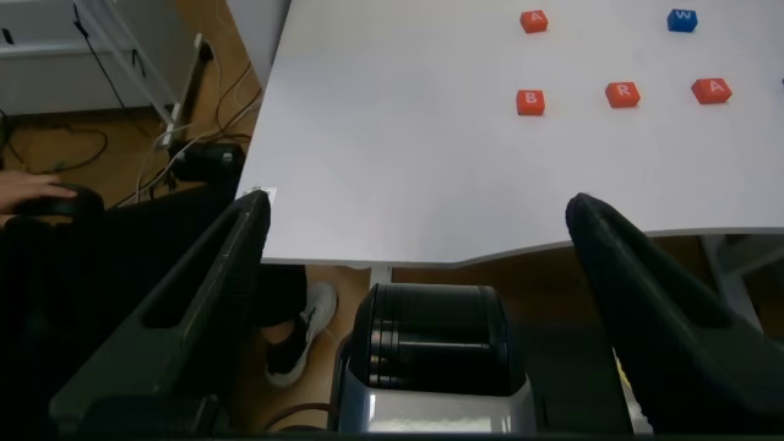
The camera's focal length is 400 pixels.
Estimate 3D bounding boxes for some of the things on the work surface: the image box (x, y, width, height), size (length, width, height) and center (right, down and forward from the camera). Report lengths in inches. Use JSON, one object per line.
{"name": "red letter block", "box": [517, 91, 28, 24], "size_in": [1.2, 1.0, 0.7], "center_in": [6.9, -5.7, 19.7]}

